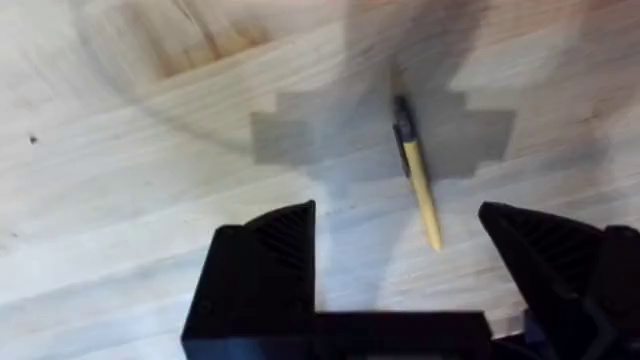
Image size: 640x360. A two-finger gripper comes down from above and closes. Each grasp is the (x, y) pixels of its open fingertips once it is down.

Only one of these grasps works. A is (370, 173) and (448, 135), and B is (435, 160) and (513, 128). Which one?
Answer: A

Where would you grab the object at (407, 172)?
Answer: [[386, 201], [458, 172]]

